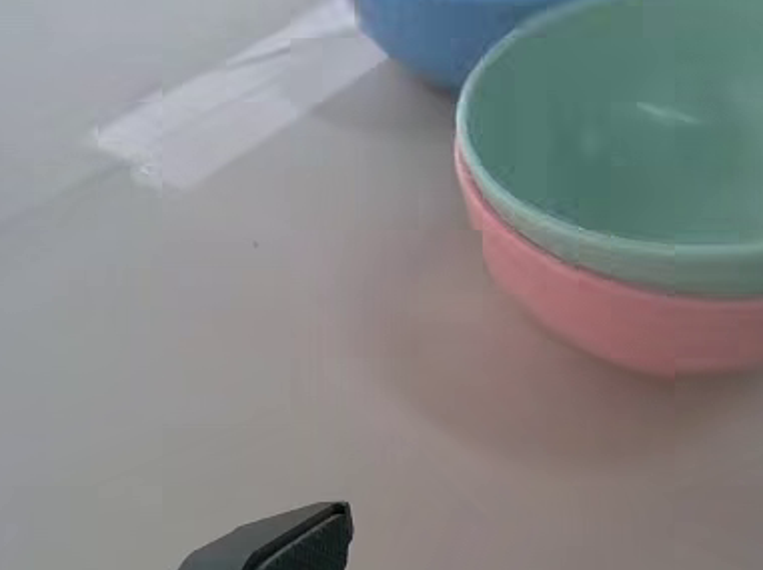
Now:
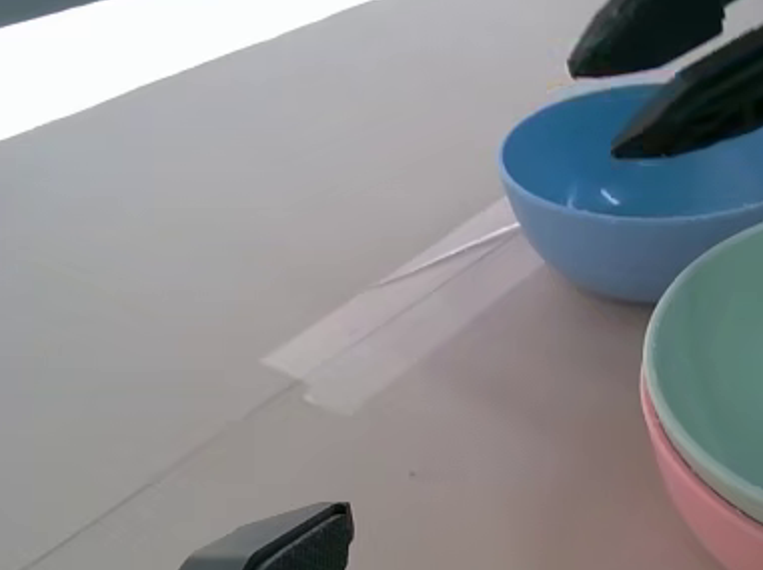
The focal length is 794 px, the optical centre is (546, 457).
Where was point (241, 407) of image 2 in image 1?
[65, 185]
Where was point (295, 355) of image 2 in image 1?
[121, 136]
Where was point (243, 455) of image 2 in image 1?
[70, 230]
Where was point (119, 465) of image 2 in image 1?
out of view
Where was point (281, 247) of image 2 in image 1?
[98, 26]
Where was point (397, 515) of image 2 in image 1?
[233, 283]
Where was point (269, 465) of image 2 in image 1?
[99, 239]
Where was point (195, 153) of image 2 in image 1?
out of view
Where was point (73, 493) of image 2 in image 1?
out of view
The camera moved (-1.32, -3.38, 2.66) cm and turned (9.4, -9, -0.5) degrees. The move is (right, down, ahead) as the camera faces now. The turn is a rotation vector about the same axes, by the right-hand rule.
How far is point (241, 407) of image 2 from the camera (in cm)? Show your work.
Same point in image 1: (65, 185)
Lens distortion: too large to triangulate
Depth ≈ 31.0 cm
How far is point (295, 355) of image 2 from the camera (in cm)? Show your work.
Same point in image 1: (121, 136)
Lens distortion: too large to triangulate
Depth ≈ 33.0 cm
